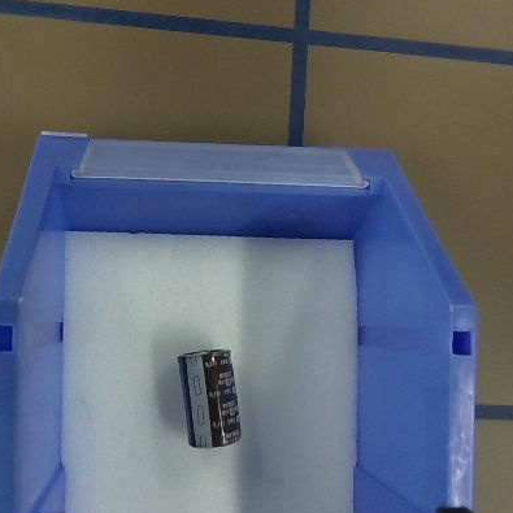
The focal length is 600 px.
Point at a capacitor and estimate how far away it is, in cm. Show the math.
Pixel: (207, 373)
Opposite edges: (204, 351), (216, 445)
Size in pixels = √((216 − 204)² + (445 − 351)²) = 95 px
Real size ≈ 5.3 cm
Distance = focal length × real size / size in pixels = 600 × 5.3 / 95 = 33.5 cm
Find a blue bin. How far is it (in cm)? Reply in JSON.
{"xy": [91, 185], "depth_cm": 31.9}
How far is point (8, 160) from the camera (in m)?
0.38
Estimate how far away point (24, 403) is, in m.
0.25
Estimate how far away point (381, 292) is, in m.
0.34
